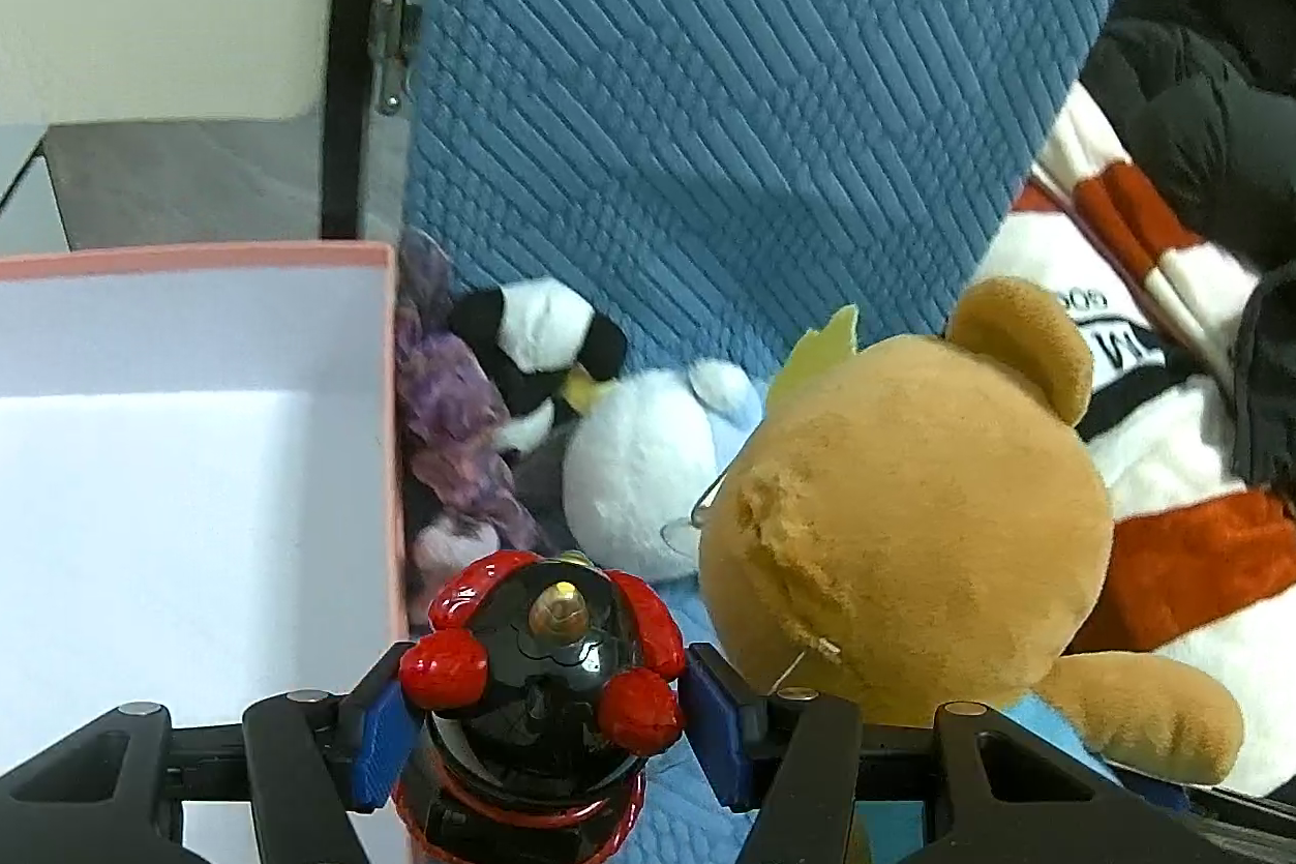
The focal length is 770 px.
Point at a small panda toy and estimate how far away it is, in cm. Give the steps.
Pixel: (540, 341)
Edge pixels: (516, 283), (572, 416)
Size in the image = √((572 - 516)² + (416 - 283)²) = 144 px
Physical size ≈ 8.6 cm
Depth = focal length · physical size / size in the image = 770 · 8.6 / 144 = 46.0 cm
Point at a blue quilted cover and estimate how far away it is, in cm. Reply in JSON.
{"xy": [626, 52], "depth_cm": 33.5}
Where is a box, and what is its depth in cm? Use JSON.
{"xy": [92, 481], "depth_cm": 40.9}
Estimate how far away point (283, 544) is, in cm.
42.1
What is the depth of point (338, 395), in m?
0.475
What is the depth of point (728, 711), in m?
0.112
